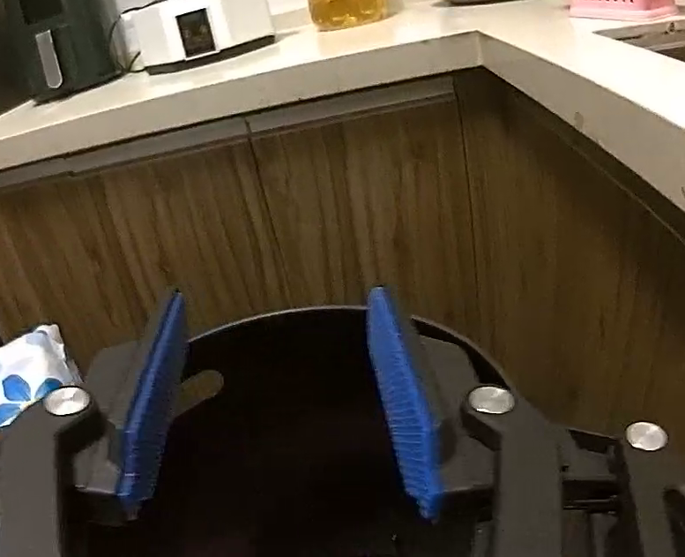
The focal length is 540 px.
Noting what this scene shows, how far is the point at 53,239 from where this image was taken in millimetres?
797

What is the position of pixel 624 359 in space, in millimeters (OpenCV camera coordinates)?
(254, 84, 435)

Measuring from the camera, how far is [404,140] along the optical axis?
0.72m

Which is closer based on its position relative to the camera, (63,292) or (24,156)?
(24,156)

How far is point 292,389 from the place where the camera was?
35.0cm

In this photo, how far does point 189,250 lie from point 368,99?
0.36m

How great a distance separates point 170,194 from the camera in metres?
0.76

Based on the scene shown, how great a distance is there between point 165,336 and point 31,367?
1.421 ft

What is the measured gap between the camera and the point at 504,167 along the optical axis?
28.39 inches

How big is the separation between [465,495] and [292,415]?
298 mm

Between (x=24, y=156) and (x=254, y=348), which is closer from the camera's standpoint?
(x=254, y=348)

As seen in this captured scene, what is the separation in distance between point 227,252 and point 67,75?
52.2 cm

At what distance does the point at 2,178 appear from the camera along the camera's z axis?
0.74 meters

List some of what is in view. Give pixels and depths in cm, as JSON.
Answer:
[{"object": "counter", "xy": [682, 137], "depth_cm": 23.7}]

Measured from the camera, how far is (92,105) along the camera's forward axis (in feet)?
2.44

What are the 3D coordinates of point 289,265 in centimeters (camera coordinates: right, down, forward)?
(-8.1, -2.0, 82.3)

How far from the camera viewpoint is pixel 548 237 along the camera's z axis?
0.62m
